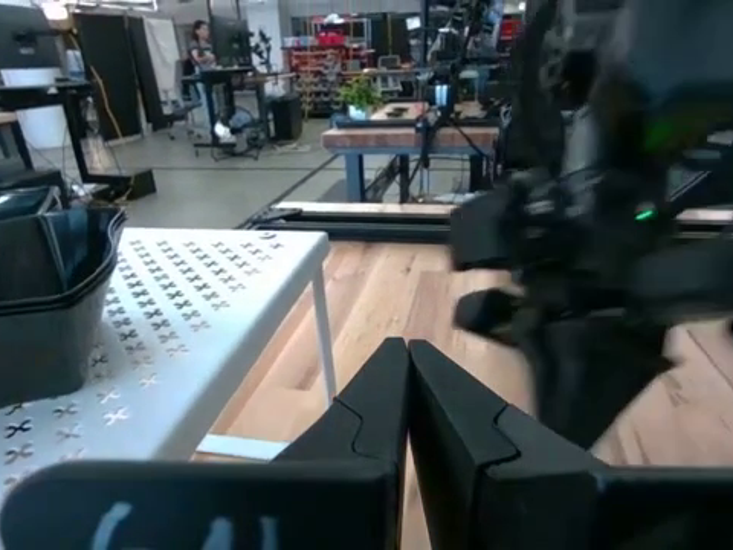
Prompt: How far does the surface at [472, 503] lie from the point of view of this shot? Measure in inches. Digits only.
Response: 2.5

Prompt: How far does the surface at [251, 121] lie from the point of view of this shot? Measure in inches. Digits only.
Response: 204.4

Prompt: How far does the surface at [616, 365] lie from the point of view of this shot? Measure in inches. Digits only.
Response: 8.7

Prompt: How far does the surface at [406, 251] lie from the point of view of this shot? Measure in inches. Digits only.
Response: 26.2

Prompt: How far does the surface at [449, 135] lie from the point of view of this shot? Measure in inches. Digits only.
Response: 67.8

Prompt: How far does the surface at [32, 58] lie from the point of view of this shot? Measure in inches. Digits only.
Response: 132.0

